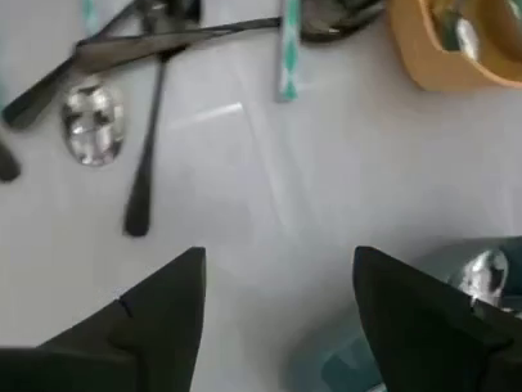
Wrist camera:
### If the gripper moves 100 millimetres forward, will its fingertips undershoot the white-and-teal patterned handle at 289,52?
Yes.

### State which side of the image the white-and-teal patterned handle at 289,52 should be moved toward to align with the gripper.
Left.

